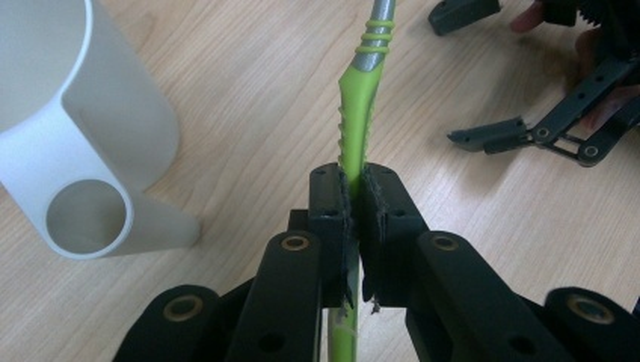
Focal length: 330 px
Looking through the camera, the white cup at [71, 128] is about 88 millimeters away.
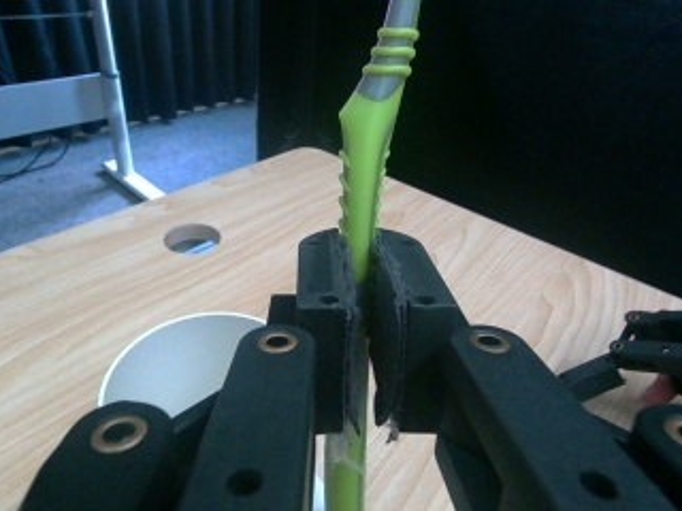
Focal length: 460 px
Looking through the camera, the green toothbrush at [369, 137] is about 85 millimeters away.
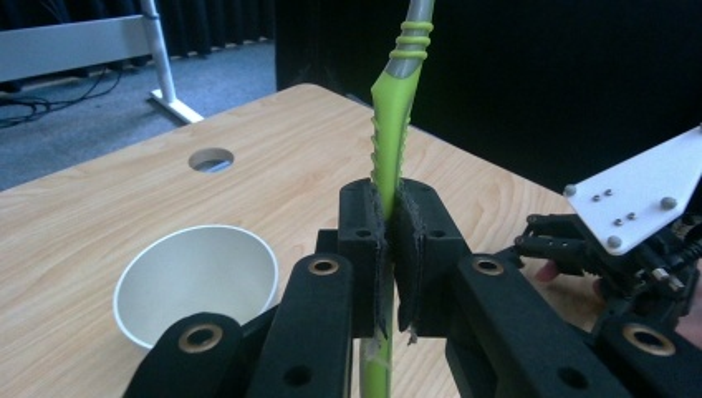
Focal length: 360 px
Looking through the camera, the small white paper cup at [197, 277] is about 219 millimeters away.
